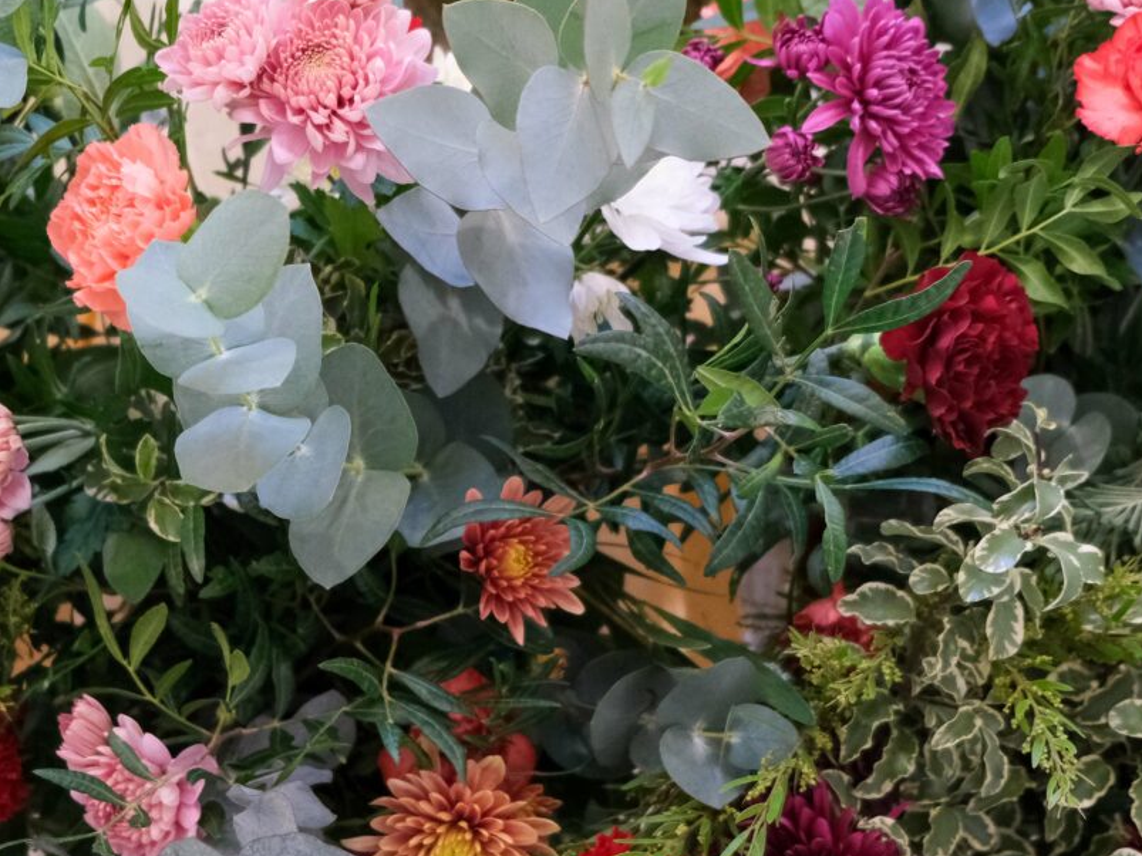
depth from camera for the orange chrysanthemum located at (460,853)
53 centimeters
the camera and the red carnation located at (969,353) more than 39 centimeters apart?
Yes
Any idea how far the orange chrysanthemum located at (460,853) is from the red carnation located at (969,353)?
20 centimeters
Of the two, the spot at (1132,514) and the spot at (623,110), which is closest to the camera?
The spot at (623,110)
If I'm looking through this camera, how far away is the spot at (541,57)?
44 centimeters
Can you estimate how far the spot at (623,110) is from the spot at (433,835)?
22 centimeters
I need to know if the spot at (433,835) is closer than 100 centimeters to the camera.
Yes
